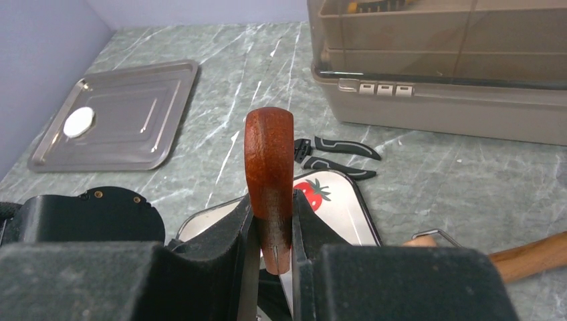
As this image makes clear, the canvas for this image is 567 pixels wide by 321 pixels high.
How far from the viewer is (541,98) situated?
271 mm

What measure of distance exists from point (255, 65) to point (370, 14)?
0.331 meters

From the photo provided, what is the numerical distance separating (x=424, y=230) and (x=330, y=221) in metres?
0.113

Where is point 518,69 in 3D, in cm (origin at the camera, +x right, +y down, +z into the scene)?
(21.6, -8.4, 26.9)

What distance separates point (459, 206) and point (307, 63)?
34.1 centimetres

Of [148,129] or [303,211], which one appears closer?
[303,211]

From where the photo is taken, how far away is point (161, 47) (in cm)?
68.5

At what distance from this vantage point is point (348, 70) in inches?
13.25

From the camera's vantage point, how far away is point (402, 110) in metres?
0.362

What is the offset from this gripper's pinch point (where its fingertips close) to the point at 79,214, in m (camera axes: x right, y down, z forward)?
(-0.104, 0.010, 0.001)

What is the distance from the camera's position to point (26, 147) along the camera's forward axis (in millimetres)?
659

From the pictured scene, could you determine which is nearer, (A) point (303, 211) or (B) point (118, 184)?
(A) point (303, 211)

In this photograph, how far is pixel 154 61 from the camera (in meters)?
0.667

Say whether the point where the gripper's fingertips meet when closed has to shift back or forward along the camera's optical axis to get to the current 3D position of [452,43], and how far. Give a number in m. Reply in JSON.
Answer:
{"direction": "forward", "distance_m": 0.118}

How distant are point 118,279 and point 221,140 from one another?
0.479m

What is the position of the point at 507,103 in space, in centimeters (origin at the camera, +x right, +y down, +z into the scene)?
(22.1, -5.6, 29.0)

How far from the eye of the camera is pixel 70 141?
606mm

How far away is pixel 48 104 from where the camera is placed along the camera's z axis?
69.1cm

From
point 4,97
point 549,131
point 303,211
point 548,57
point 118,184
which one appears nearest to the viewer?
point 303,211

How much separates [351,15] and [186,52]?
1.577 feet

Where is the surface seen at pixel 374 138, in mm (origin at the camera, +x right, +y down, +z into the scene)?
(125, -29, 421)

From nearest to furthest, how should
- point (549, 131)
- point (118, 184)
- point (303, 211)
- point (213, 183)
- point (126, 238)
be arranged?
1. point (303, 211)
2. point (126, 238)
3. point (549, 131)
4. point (213, 183)
5. point (118, 184)

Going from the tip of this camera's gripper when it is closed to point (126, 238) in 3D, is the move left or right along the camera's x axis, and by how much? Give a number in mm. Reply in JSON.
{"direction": "left", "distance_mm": 86}

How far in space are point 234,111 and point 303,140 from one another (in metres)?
0.154

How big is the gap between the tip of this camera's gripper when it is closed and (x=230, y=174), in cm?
32.1

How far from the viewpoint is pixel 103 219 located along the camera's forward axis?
15.8cm

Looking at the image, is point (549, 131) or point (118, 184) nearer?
point (549, 131)
